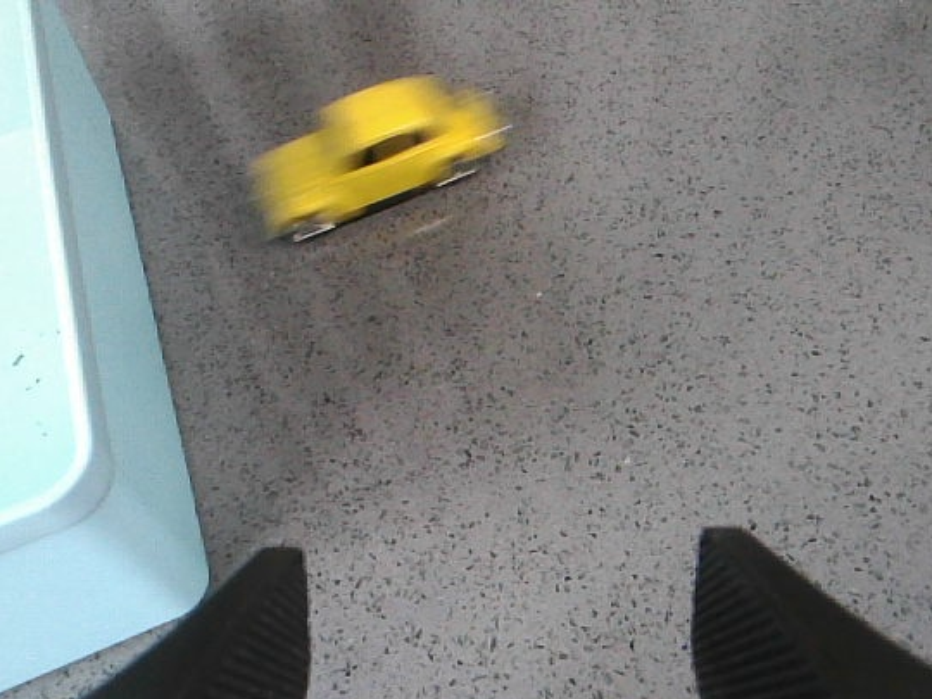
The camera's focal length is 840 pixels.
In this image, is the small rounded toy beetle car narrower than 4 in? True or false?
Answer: True.
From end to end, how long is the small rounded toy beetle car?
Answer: Around 4.9 in.
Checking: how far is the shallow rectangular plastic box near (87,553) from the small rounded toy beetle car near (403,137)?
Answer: Around 8.5 in.
